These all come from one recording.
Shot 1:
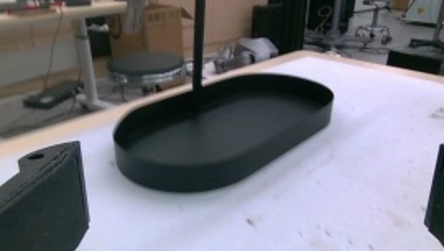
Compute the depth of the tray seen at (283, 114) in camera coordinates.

47.0 centimeters

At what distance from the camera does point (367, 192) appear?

31.2 centimeters

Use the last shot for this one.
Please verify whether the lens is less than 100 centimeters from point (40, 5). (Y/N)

N

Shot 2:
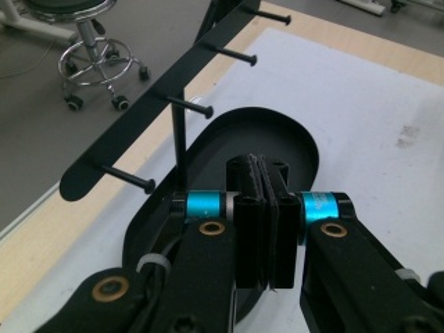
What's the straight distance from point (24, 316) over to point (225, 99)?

36.2 centimeters

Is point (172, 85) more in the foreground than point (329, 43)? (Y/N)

Y

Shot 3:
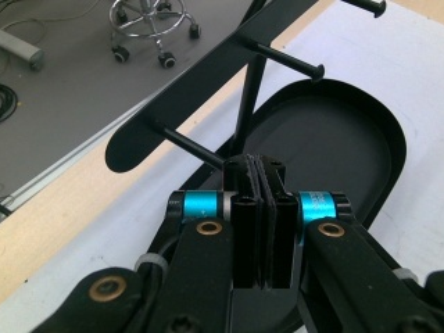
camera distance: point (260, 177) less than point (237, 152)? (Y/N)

Y

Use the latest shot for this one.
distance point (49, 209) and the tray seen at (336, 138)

32.4 centimeters

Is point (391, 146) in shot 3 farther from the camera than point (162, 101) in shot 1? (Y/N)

N

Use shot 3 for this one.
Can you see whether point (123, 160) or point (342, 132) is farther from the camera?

point (342, 132)

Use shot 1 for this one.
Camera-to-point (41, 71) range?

199.3 centimeters

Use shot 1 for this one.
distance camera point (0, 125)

187.8 centimeters

